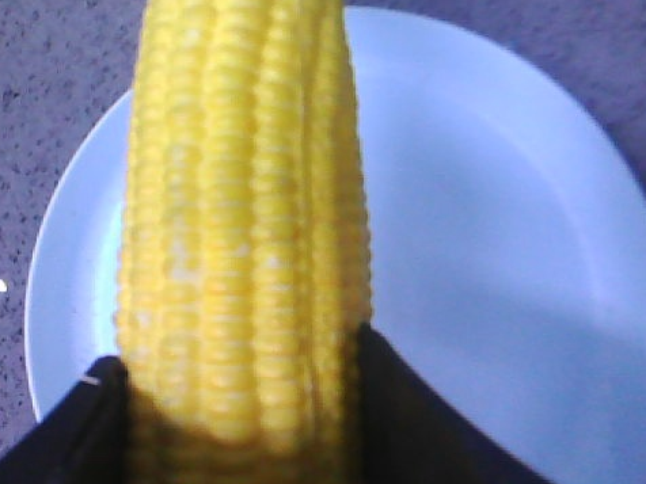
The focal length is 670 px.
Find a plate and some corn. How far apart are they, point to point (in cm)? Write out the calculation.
Plate: at (510, 263), depth ≈ 19.2 cm
Corn: at (242, 210), depth ≈ 10.5 cm
Gap in the image plane ≈ 7.9 cm
Depth gap = 19.2 - 10.5 = 8.7 cm
Total distance = sqrt(gap in the image plane^2 + depth gap^2) = sqrt(7.9^2 + 8.7^2) = 11.8 cm
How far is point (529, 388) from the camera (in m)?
0.184
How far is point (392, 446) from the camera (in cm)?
9.6
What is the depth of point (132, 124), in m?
0.120
